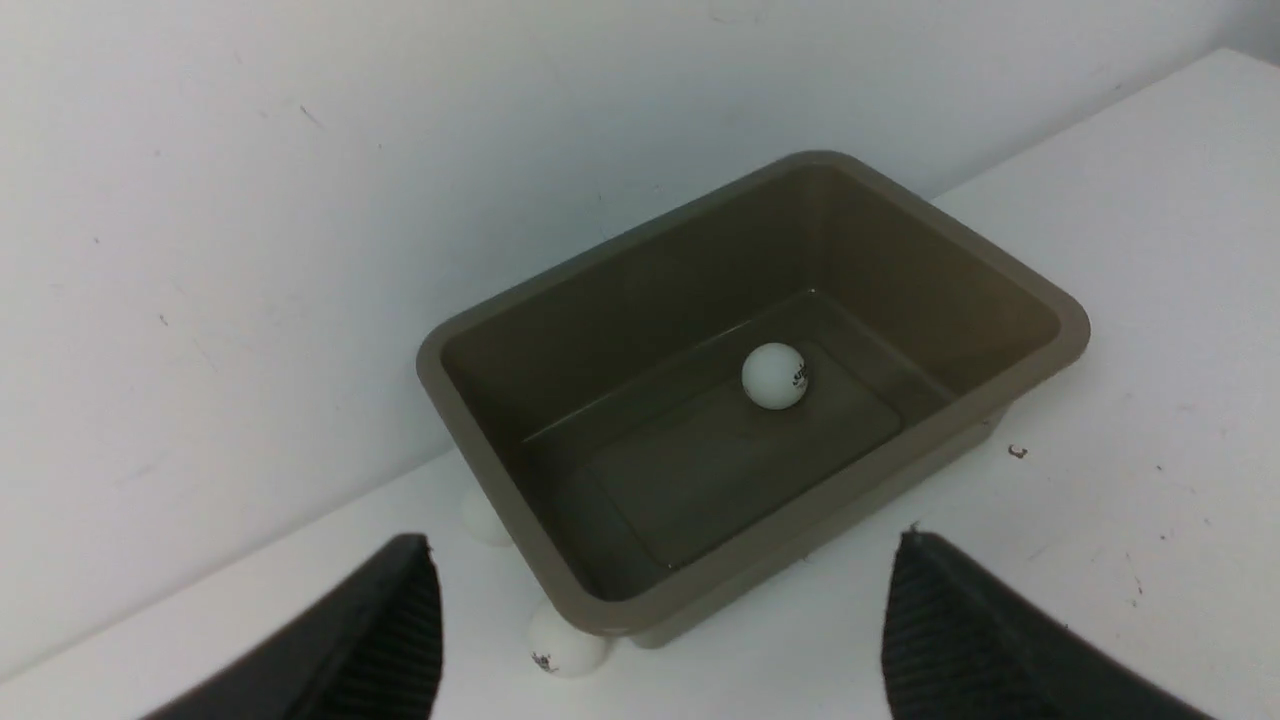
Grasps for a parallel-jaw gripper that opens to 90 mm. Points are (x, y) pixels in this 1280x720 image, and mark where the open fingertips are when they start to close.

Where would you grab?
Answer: [[727, 396], [823, 393]]

